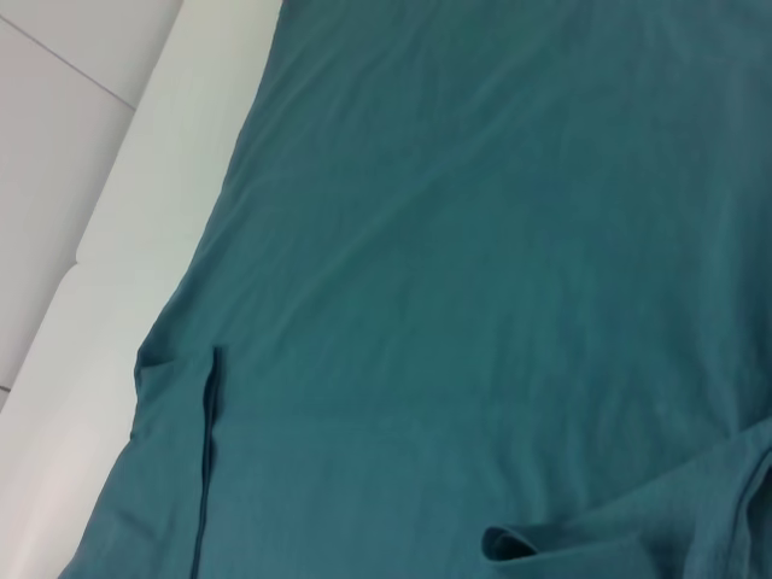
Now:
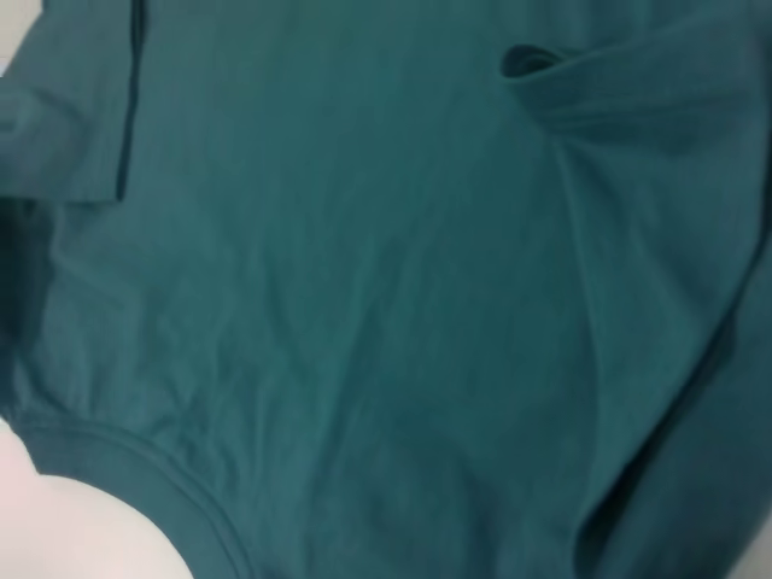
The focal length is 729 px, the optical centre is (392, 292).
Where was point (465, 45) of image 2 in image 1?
[466, 499]
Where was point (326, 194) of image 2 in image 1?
out of view
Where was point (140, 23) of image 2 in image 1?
[212, 453]
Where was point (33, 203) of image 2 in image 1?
out of view
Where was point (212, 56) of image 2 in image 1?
[270, 488]
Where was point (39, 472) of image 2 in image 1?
out of view
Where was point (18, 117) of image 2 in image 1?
[107, 534]
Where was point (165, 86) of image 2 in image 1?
[232, 511]
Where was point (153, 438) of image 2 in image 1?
out of view
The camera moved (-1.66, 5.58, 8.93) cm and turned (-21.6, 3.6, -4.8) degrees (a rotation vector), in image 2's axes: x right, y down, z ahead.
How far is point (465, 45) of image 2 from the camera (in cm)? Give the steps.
Match in image 1: (466, 499)
Lens distortion: small
Corrected for the turn = (466, 499) rotated by (21.6, -3.6, 4.8) degrees = (412, 222)
Disparity in y = 222 − 45 = 177 px
Pixels from centre = 222 − 292 = -70 px
Depth = (focal length × move down − pixels from centre × move ahead) / disparity = (729 × 5.58 − (-70) × 8.93) / 177 = (4067.82 − (-625.1)) / 177 = 4692.92 / 177 = 26.5 cm
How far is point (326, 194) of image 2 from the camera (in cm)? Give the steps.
Match in image 1: out of view, so can't triangulate
Depth ≈ 29.6 cm
